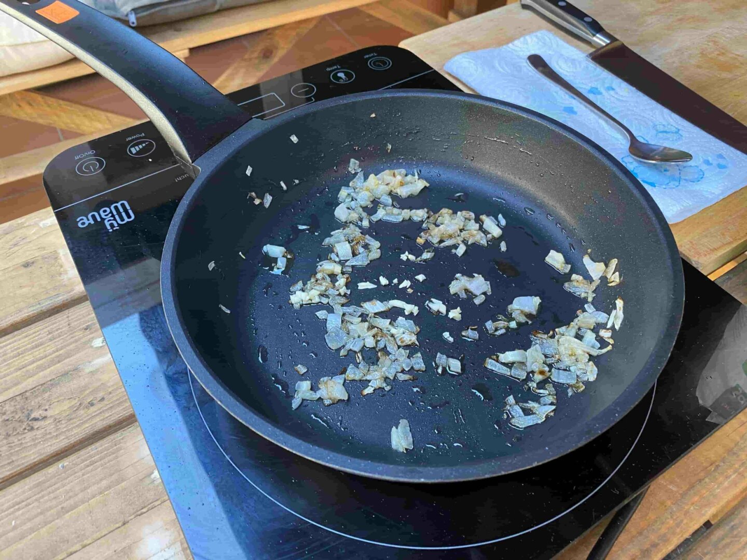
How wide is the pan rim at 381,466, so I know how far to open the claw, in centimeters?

Approximately 23.1 centimeters.

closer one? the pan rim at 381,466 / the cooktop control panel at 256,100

The pan rim is nearer the lens.

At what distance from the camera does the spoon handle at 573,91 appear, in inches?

The depth is 20.6 inches.

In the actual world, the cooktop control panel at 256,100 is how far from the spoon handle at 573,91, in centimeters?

Approximately 22.3 centimeters.

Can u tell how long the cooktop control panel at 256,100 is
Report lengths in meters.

Probably 0.272 meters.

